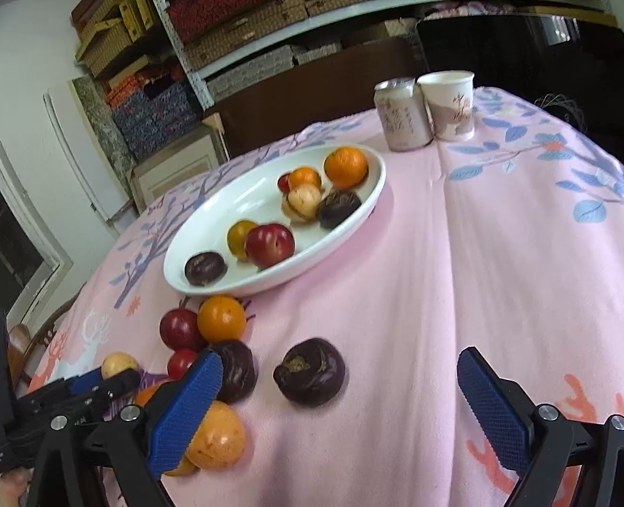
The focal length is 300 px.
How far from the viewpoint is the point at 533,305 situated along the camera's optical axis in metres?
0.131

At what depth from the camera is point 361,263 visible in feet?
0.739

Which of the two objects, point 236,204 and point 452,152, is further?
point 236,204

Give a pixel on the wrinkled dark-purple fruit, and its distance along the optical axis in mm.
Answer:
(309,371), 148 mm

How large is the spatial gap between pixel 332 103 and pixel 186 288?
1.023 meters

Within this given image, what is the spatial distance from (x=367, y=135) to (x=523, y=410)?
1.467ft

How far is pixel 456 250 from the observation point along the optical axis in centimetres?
19.1

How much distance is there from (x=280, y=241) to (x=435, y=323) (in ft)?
0.432

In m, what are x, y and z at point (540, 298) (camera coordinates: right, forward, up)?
(0.131, 0.130, -0.024)

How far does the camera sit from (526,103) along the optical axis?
333 mm

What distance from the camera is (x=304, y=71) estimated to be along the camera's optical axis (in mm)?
982

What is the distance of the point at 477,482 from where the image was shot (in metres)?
0.082

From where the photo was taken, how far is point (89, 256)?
3.755 ft

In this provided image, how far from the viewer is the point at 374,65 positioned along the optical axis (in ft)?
3.001

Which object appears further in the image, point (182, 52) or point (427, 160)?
point (182, 52)

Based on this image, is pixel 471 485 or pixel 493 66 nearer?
pixel 471 485

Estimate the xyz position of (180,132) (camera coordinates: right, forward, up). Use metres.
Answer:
(-0.678, 1.298, 0.611)

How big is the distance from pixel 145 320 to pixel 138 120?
146.9 centimetres
